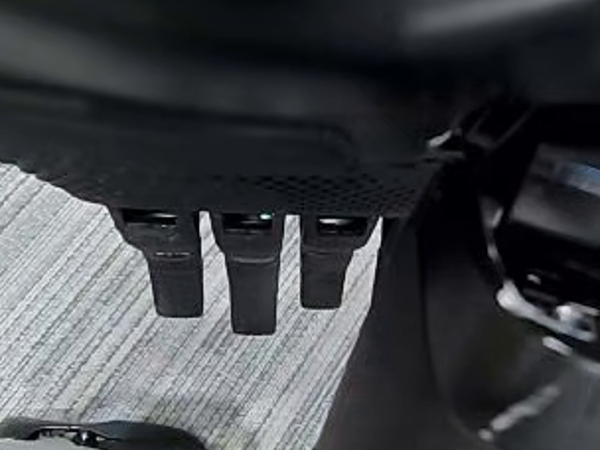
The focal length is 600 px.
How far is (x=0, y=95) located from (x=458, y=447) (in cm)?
6.3

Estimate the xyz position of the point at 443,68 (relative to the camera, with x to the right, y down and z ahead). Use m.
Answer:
(0.013, -0.014, 0.057)

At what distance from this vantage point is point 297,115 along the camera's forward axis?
59 millimetres

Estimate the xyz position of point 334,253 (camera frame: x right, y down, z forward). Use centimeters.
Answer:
(0.8, 0.7, 13.8)

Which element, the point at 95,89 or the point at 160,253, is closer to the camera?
the point at 95,89

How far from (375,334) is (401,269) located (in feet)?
0.039

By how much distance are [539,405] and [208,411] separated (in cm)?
58.7

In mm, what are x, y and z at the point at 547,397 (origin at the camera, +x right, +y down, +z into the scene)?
(28, 19, 66)

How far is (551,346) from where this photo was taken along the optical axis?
0.212ft

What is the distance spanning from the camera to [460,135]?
0.067 m

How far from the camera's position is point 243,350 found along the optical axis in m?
0.643

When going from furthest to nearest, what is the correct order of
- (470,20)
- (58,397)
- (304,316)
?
(304,316) > (58,397) > (470,20)

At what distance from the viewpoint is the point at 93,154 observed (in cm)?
6.8

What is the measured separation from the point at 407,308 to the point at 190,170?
3.2cm

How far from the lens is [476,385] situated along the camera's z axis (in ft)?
0.229

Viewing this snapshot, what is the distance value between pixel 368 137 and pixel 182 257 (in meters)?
0.082

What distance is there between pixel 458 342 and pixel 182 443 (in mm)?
543

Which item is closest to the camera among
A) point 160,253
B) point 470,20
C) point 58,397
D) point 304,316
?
point 470,20

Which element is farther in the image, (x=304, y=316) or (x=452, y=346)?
(x=304, y=316)

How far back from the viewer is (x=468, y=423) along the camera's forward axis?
0.071m

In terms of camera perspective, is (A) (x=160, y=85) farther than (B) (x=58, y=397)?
No

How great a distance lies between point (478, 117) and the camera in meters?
0.064

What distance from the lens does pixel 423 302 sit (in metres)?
0.074
